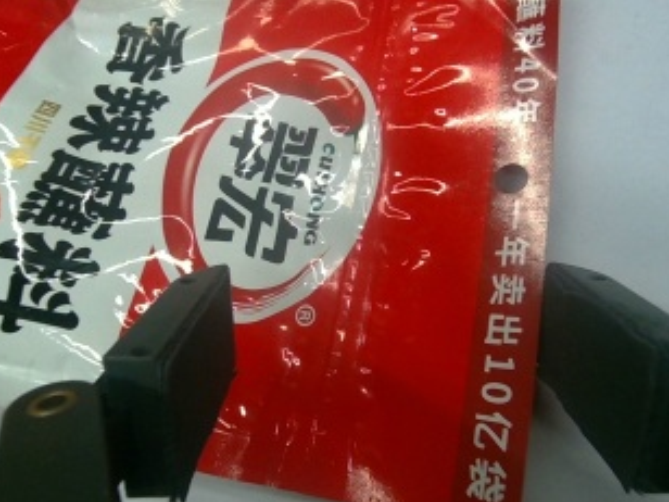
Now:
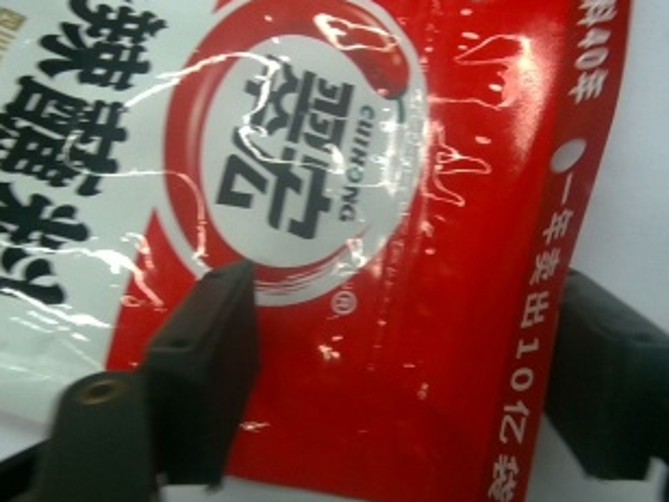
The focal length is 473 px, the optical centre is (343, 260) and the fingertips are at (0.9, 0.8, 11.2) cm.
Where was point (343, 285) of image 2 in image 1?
[305, 300]
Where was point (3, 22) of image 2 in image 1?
[44, 111]
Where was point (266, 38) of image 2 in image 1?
[248, 100]
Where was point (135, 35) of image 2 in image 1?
[144, 110]
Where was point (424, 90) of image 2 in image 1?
[377, 122]
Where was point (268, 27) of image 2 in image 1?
[250, 91]
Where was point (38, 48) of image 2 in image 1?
[69, 128]
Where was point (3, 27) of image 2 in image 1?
[44, 115]
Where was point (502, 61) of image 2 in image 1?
[446, 88]
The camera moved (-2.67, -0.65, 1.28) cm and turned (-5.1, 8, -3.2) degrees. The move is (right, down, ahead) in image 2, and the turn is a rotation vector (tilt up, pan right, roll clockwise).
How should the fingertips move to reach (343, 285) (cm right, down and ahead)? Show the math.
Match in image 1: (305, 300)
Lens distortion: small
With the camera's turn undone = (305, 300) rotated by (5.1, -8, 3.2) degrees = (237, 254)
Shift in x = 237 - 343 = -106 px
Pixels from centre = 237 - 343 = -106 px
Depth = (focal length * move right - pixels from centre * move ahead) / shift = (473 * (-2.67) - (-106) * 1.28) / (-106) = (-1262.91 - (-135.68)) / (-106) = -1127.23 / (-106) = 10.6 cm
Right of the camera = (x - centre x) * depth / focal length = (343 - 343) * 10.6 / 473 = 0.0 cm
Down from the camera = (y - centre y) * depth / focal length = (285 - 260) * 10.6 / 473 = 0.6 cm
From the fingertips = (right, down, depth) - fingertips = (0.0, 0.6, 10.6) - (0.9, 0.8, 11.2) = (-0.9, -0.2, -0.6) cm
Would closing now pinch that exact spot? yes
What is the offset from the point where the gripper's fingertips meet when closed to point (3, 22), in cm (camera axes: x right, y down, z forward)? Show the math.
Match in image 1: (44, 111)
Lens distortion: small
With the camera's turn undone = (44, 111) rotated by (5.1, -8, 3.2) degrees = (-60, 23)
Shift in x = -60 - 3 = -63 px
Pixels from centre = -60 - 343 = -403 px
Depth = (focal length * move right - pixels from centre * move ahead) / shift = (473 * (-2.67) - (-403) * 1.28) / (-63) = (-1262.91 - (-515.84)) / (-63) = -747.07 / (-63) = 11.9 cm
Right of the camera = (x - centre x) * depth / focal length = (3 - 343) * 11.9 / 473 = -8.6 cm
Down from the camera = (y - centre y) * depth / focal length = (22 - 260) * 11.9 / 473 = -6.0 cm
From the fingertips = (right, down, depth) - fingertips = (-8.6, -6.0, 11.9) - (0.9, 0.8, 11.2) = (-9.5, -6.8, 0.7) cm
Would closing now pinch that exact spot? no
